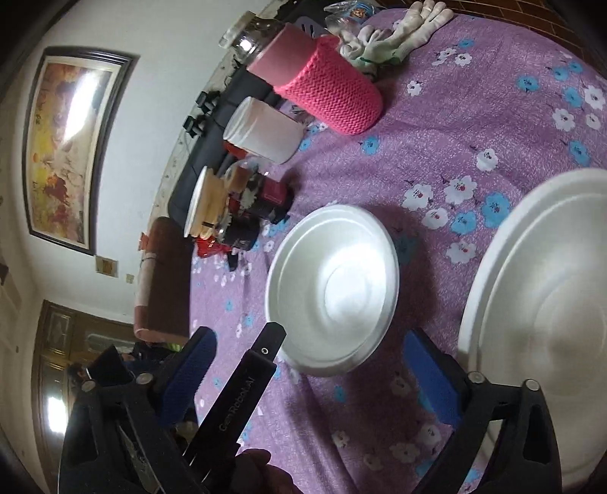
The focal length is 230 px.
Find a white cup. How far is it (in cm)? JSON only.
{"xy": [258, 129], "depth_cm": 29.4}
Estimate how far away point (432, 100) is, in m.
0.162
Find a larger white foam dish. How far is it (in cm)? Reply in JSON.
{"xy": [332, 288], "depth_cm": 21.7}
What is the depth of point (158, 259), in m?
1.392
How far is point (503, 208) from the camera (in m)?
0.113
